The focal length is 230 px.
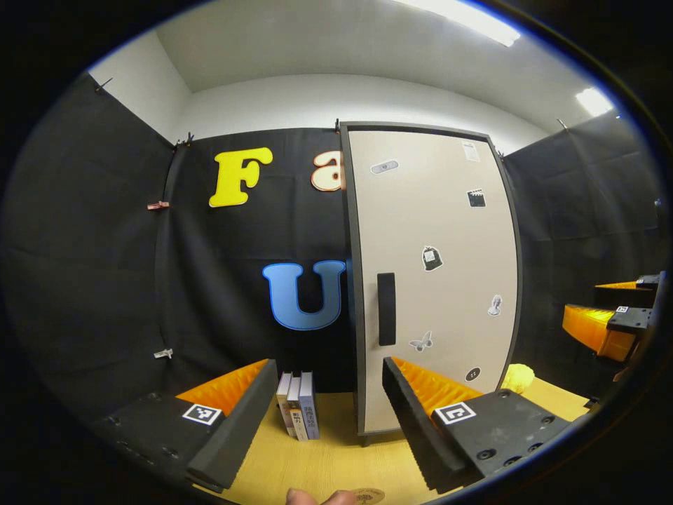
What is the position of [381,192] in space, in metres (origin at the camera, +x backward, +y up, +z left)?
(-0.400, 0.127, -0.085)

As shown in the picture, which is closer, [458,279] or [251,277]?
[458,279]

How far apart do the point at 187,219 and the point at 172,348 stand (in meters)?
0.644

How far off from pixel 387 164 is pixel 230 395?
1.491 ft

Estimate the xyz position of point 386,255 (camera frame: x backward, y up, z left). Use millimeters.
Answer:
(-387, -6, -88)

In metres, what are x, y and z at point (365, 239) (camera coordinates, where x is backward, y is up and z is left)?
(-0.396, 0.026, -0.052)

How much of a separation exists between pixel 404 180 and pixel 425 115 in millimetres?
1013

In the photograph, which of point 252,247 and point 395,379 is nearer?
point 395,379

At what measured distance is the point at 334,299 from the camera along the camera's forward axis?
0.847m

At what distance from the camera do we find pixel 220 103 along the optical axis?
35.30 inches

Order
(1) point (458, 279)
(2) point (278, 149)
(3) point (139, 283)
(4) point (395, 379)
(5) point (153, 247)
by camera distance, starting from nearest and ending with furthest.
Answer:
1. (4) point (395, 379)
2. (1) point (458, 279)
3. (3) point (139, 283)
4. (5) point (153, 247)
5. (2) point (278, 149)

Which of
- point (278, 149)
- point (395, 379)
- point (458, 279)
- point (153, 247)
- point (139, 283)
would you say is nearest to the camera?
point (395, 379)

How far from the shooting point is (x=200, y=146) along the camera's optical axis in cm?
84.2

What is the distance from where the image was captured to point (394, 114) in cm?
97.3

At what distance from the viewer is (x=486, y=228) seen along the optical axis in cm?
37.5

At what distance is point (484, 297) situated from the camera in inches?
14.37

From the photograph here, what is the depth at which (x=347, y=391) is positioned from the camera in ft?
2.669

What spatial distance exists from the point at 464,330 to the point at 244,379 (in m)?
0.405

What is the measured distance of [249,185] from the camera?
0.859m

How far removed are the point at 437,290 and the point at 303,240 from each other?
600 millimetres

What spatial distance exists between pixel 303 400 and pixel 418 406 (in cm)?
52.6

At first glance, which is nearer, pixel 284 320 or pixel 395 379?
pixel 395 379

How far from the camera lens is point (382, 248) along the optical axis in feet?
1.277
